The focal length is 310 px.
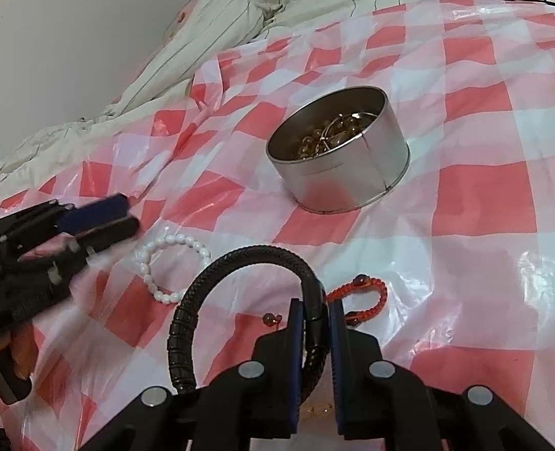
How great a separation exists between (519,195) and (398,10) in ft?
1.367

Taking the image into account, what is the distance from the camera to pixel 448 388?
0.331 feet

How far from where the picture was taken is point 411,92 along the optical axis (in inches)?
9.95

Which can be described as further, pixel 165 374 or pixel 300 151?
pixel 300 151

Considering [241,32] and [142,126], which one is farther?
[241,32]

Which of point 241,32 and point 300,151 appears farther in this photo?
point 241,32

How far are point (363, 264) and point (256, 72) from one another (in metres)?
0.444

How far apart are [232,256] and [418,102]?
0.682 ft

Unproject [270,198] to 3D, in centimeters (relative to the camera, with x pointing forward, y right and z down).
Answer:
(25.8, -0.6, -2.2)

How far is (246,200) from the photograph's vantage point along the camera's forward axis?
0.264 m

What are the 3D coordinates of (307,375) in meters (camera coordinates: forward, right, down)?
(0.106, 0.010, 0.055)

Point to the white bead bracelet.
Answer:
(169, 266)

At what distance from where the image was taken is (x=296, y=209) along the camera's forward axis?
0.241 metres

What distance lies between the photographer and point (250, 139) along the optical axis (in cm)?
29.6

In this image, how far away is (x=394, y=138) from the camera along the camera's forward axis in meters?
0.192

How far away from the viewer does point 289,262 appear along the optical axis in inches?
5.65

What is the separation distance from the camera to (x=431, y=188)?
169 mm

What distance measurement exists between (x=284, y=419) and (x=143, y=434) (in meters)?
0.033
